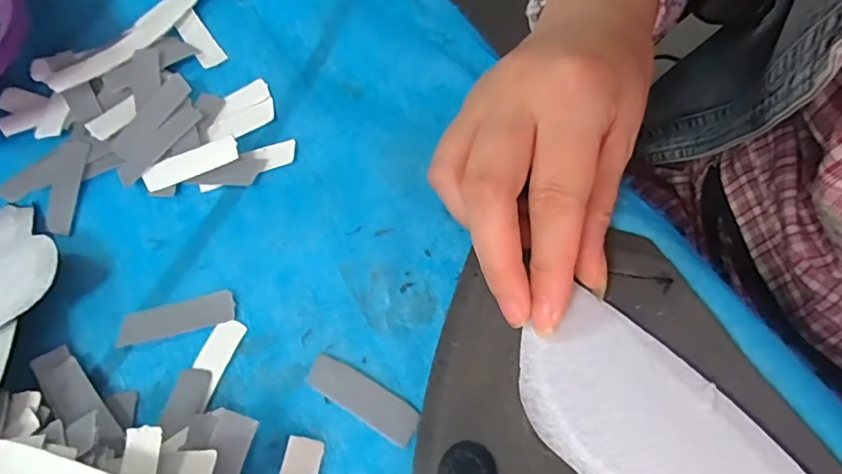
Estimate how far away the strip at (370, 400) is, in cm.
19.6
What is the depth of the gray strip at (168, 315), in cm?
21.3
